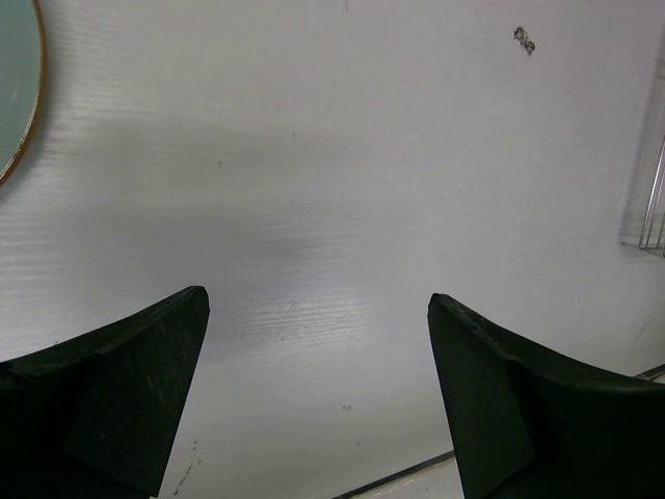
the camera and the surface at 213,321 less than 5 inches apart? No.
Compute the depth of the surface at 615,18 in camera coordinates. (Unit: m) 0.390 meters.
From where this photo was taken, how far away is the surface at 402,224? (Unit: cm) 31.4 centimeters.
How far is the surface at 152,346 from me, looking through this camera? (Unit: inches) 4.2 inches.
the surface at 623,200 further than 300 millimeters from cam Yes.
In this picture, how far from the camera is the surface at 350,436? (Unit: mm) 335 millimeters.
